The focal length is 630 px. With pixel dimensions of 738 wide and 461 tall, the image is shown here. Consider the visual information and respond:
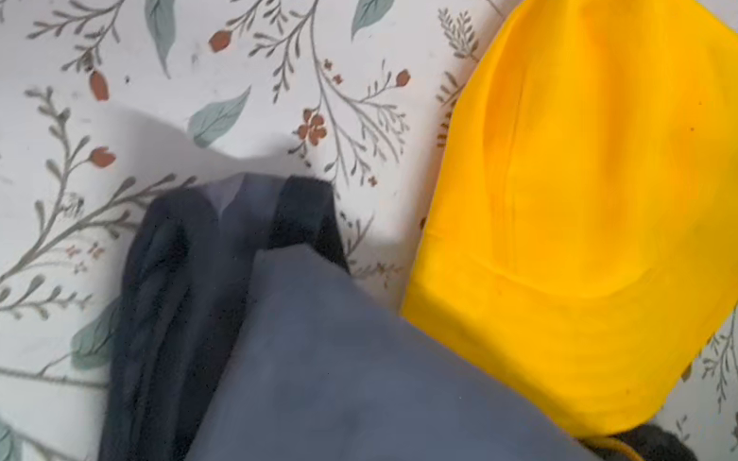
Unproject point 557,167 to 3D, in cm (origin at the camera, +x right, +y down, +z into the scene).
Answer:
(7.0, -2.5, 28.7)

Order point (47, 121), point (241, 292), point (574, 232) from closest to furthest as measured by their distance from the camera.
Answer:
point (47, 121) < point (241, 292) < point (574, 232)

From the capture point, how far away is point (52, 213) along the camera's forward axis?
0.594ft

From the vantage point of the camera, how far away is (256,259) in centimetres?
20.8

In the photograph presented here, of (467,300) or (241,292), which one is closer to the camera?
(241,292)

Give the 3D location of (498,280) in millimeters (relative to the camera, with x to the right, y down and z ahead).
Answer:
(43, 16, 265)

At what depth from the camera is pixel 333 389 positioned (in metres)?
0.205

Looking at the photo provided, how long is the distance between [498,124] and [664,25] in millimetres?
95

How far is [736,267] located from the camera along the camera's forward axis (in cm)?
35.4

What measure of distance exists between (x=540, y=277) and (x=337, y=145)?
91 mm

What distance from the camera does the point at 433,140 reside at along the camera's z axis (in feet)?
0.902

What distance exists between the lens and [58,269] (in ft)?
0.596

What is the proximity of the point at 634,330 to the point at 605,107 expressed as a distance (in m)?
0.086

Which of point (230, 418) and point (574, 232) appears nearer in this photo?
point (230, 418)

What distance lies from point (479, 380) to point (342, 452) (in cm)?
5.6

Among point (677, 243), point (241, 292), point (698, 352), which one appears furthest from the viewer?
point (698, 352)

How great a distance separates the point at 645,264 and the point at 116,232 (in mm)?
220

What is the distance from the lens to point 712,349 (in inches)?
14.49

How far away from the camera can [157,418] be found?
0.611 ft

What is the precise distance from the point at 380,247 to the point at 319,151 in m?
0.042

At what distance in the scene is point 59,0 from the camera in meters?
0.183

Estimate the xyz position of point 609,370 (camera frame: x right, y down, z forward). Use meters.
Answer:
(0.086, 0.049, 0.293)

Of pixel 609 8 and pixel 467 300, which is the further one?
pixel 609 8
